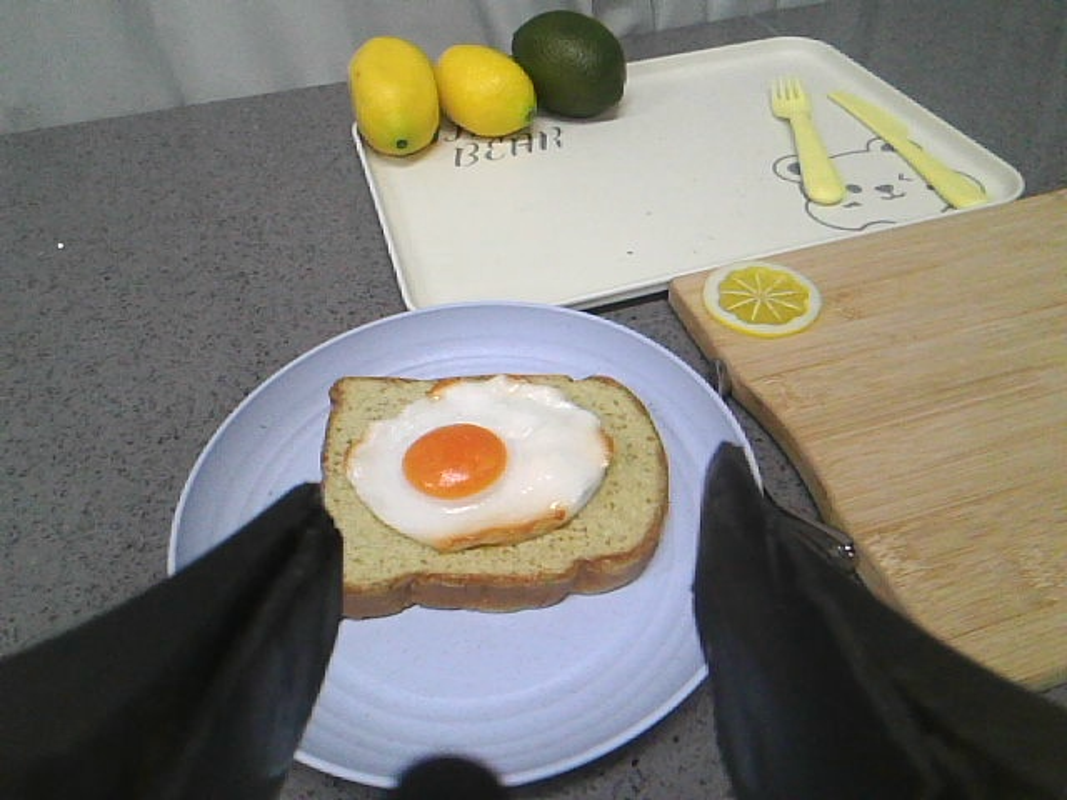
Q: Could a parallel gripper set to 0.048 metres close around the fried egg near (x=490, y=459)?
1) No
2) Yes
A: 1
Q: How far from the fried egg near (x=490, y=459) is the yellow fork near (x=791, y=104)?
1) 0.27 metres
2) 0.19 metres
3) 0.40 metres
4) 0.59 metres
A: 3
